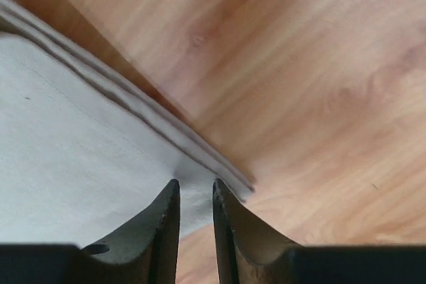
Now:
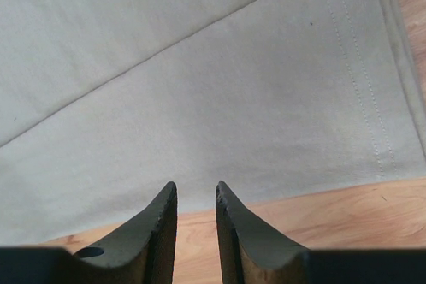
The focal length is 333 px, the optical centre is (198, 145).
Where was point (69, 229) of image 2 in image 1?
out of view
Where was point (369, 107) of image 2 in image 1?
[148, 157]
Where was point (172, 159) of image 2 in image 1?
hidden
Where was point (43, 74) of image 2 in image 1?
out of view
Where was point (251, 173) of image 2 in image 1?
hidden
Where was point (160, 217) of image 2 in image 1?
on the gripper
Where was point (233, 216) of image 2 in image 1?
on the gripper
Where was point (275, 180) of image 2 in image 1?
hidden
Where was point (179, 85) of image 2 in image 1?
out of view
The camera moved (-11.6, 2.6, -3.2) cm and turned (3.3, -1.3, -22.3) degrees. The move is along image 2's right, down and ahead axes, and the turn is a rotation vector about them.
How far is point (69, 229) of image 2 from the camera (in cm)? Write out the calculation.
Same point in image 1: out of view, so can't triangulate
Depth by eye: about 32.9 cm
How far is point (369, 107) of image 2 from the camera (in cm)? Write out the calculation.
Same point in image 1: (148, 157)
Lens distortion: small
With the camera's turn undone = (148, 157) rotated by (-3.3, 1.3, 22.3) degrees = (151, 157)
Disparity in x = 151 - 369 = -218 px
Pixels from centre = 151 - 198 = -47 px
Depth = (focal length * move right - pixels from centre * move ahead) / disparity = (333 * (-11.6) - (-47) * (-3.2)) / (-218) = (-3862.8 - 150.4) / (-218) = -4013.2 / (-218) = 18.4 cm
